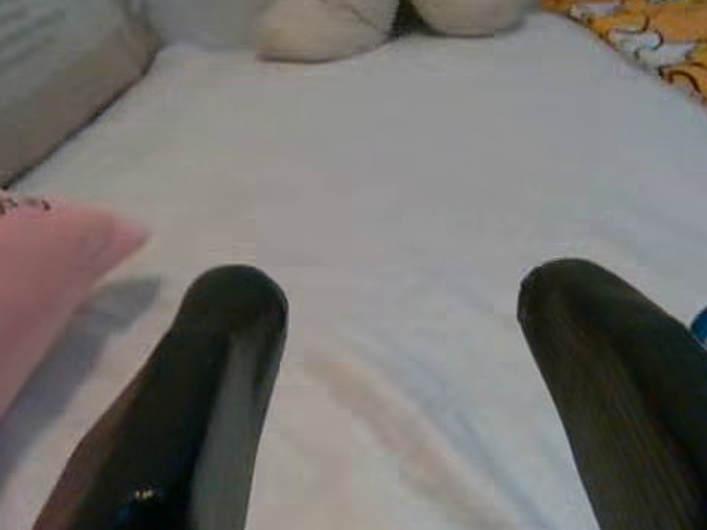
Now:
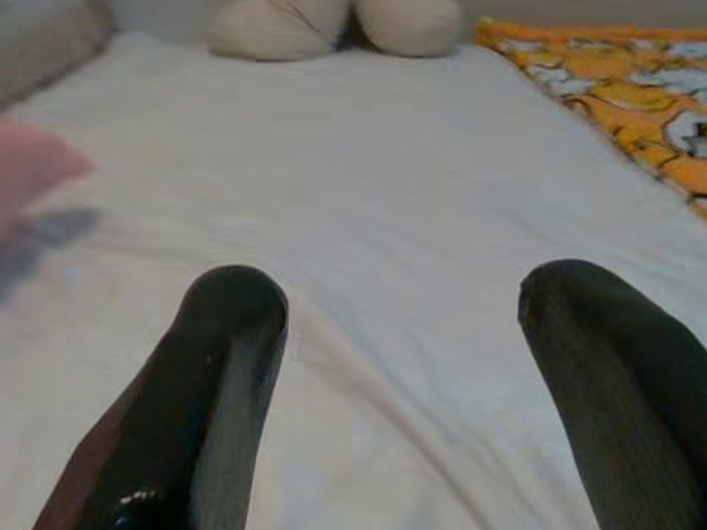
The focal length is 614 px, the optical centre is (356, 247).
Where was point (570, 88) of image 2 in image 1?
[666, 57]
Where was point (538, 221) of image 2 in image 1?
[660, 242]
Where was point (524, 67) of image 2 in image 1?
[605, 35]
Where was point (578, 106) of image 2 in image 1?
[680, 80]
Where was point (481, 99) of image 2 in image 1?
[562, 81]
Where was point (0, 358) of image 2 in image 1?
hidden
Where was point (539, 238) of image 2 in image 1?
[668, 268]
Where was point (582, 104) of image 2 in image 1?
[686, 78]
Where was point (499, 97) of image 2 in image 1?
[582, 77]
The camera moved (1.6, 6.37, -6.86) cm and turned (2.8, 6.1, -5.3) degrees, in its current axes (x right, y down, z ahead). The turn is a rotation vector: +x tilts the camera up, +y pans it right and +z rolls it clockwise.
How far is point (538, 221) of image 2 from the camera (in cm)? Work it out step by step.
Match in image 1: (660, 242)
Lens distortion: small
With the camera's turn undone = (660, 242) rotated by (-2.8, -6.1, 5.3) degrees = (581, 296)
Shift in y = 296 − 221 = 75 px
Pixels from centre = 296 − 247 = 49 px
Depth = (focal length × move down − pixels from centre × move ahead) ÷ shift = (614 × 6.37 − 49 × (-6.86)) ÷ 75 = (3911.18 − (-336.14)) ÷ 75 = 4247.32 ÷ 75 = 56.6 cm
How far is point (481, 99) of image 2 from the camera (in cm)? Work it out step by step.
Match in image 1: (562, 81)
Lens distortion: small
With the camera's turn undone = (562, 81) rotated by (-2.8, -6.1, 5.3) degrees = (502, 133)
Shift in y = 133 − 99 = 34 px
Pixels from centre = 133 − 247 = -114 px
Depth = (focal length × move down − pixels from centre × move ahead) ÷ shift = (614 × 6.37 − (-114) × (-6.86)) ÷ 34 = (3911.18 − 782.04) ÷ 34 = 3129.14 ÷ 34 = 92.0 cm
